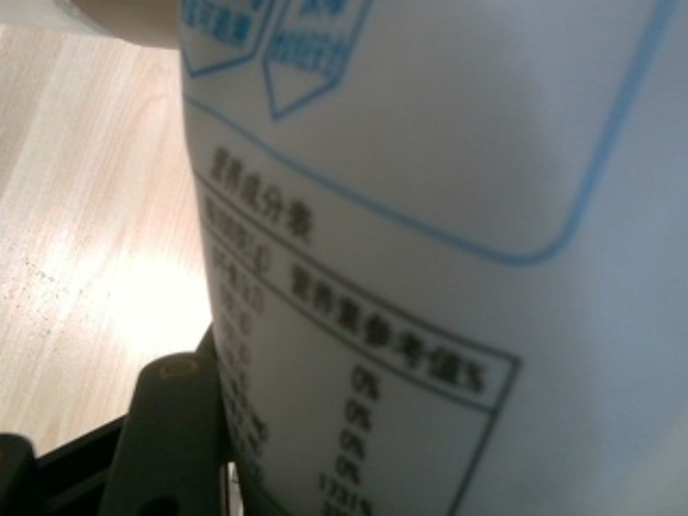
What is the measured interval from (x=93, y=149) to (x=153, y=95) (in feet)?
0.162

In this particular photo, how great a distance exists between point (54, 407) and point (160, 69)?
6.53 inches

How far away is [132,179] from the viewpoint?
225 millimetres

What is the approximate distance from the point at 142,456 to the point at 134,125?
0.188 metres

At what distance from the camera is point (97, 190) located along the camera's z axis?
0.660 ft

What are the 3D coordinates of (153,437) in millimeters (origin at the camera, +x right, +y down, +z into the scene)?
(-28, 27, 69)

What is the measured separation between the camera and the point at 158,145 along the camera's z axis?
24.1cm

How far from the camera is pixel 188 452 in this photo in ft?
0.220

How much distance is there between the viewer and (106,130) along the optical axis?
0.196 m

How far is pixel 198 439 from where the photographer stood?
2.74 inches

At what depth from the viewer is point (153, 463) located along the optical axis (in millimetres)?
64

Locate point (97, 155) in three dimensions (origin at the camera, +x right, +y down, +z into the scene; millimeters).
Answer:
(-103, -43, 194)

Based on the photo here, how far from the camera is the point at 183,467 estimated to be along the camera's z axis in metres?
0.064

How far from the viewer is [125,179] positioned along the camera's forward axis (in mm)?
220

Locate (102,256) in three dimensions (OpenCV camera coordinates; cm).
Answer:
(-11.3, -0.1, 21.7)
